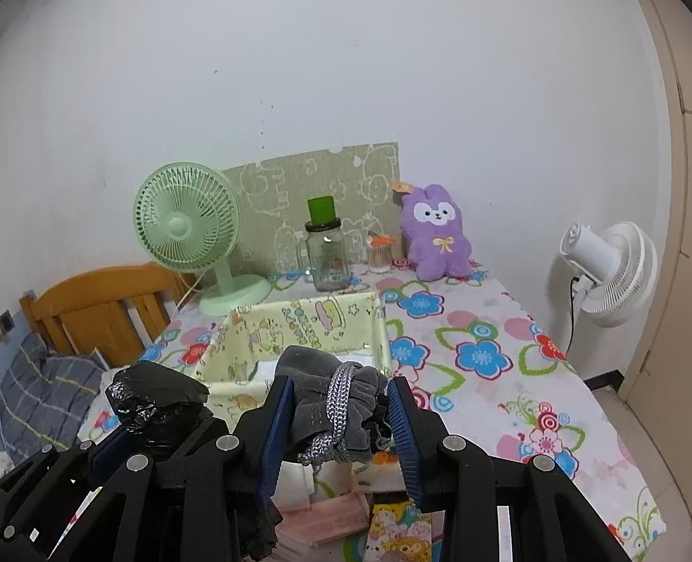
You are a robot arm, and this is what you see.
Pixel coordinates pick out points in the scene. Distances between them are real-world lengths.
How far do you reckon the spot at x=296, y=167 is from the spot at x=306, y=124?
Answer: Roughly 104 mm in a straight line.
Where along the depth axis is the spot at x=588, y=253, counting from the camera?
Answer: It's roughly 548 mm from the lens.
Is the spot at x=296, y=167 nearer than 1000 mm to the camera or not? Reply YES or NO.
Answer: YES.
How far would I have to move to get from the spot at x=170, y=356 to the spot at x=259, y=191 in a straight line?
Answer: 415 mm or so.
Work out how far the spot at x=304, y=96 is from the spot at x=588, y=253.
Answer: approx 737 mm
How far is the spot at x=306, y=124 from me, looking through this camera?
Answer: That's 614 mm.
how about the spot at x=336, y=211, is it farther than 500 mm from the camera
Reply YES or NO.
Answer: YES.
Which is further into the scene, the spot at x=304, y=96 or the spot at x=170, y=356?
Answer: I'd go with the spot at x=304, y=96.
